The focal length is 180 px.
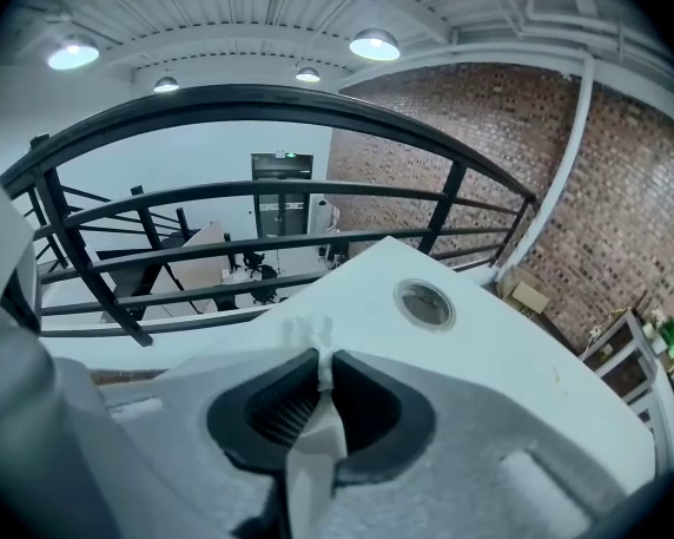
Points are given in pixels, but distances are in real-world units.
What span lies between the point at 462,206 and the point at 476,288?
2431 mm

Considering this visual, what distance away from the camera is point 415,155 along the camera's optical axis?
2.41m

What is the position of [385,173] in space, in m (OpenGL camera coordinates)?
(0.954, 1.820, -3.105)

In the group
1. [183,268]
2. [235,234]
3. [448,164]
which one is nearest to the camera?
[448,164]

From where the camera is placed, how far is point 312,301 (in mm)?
140

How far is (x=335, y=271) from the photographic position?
7.14 inches

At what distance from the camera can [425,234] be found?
31.16 inches

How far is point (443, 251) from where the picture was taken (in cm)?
237.4

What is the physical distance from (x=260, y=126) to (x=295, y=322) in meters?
5.69

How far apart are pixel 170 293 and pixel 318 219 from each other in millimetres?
5712

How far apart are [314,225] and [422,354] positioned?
6453mm

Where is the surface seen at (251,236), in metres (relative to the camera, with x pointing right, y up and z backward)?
(-2.838, 1.088, -5.483)

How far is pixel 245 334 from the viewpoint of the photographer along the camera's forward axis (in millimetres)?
116

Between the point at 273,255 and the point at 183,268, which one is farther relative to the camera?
the point at 273,255

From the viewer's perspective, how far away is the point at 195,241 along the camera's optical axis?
2.96 metres

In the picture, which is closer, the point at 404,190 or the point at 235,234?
the point at 404,190

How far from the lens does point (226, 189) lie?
36.5cm

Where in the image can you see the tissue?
(311, 453)
